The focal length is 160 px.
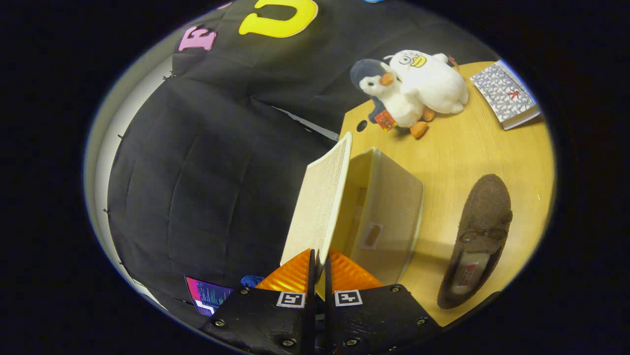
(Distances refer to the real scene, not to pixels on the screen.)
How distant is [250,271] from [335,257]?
3.377 feet

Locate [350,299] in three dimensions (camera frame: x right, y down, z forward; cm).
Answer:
(1.6, 6.8, 6.2)

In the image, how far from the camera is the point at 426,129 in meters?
0.323

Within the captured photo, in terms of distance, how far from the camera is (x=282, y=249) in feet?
3.139

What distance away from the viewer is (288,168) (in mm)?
981

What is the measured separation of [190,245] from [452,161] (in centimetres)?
121.1

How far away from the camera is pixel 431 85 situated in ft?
0.663

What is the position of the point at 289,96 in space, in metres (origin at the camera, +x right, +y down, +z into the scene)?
(-0.170, -0.558, 0.773)

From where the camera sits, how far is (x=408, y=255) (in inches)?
10.16

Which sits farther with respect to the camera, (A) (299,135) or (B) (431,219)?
(A) (299,135)

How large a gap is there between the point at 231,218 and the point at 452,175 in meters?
0.986

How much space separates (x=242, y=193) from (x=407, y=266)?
0.877 metres

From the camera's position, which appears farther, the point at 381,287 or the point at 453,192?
the point at 453,192

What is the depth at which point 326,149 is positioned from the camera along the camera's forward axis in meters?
1.096

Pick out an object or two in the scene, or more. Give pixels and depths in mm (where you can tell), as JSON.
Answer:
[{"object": "table", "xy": [472, 148]}, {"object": "box lid", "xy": [318, 202]}, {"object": "shoe", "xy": [480, 236]}, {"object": "open storage box", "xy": [379, 207], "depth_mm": 201}]

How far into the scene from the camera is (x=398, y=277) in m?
0.244

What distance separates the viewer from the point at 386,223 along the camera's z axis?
210 mm

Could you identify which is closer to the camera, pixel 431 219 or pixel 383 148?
pixel 431 219
